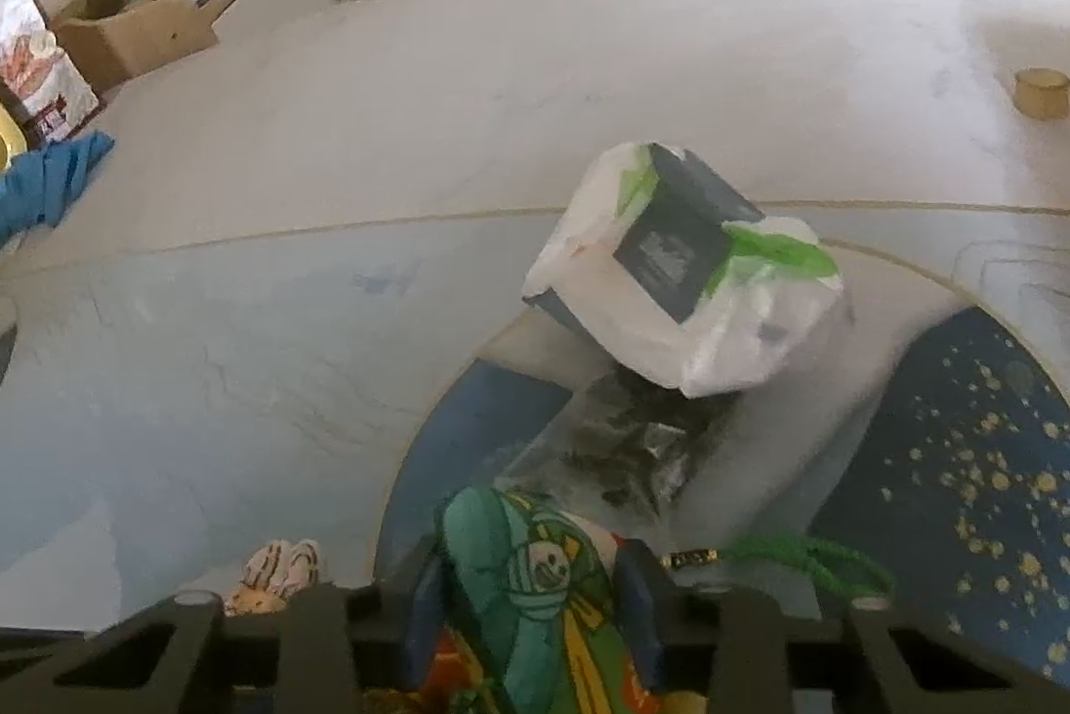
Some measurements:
I want to know how far the plastic bag seen at (679, 298) is from the camera. Answer: around 21.6cm
Set the gripper width for the plastic bag seen at (679, 298): how wide is it? Answer: around 6.2cm
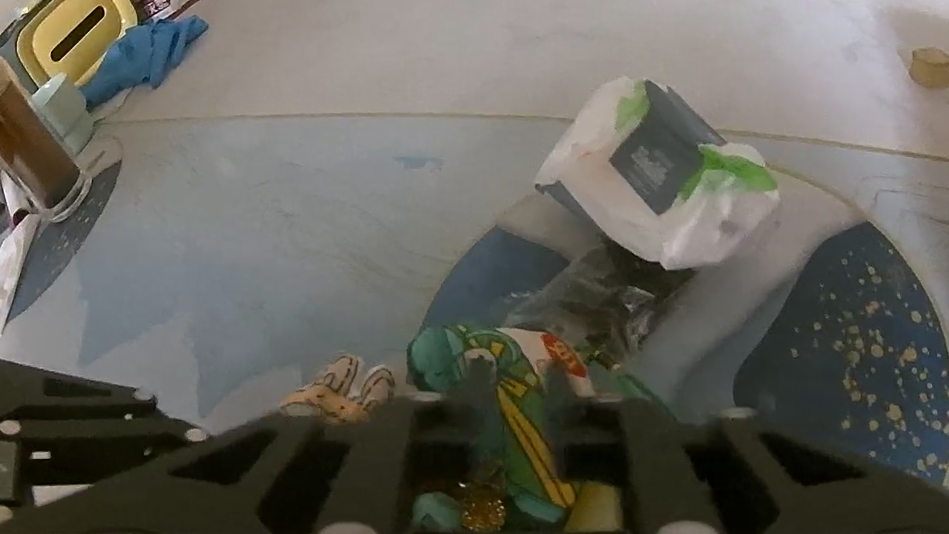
I want to know how far the plastic bag seen at (637, 166) is from the camera. Answer: around 24.5cm
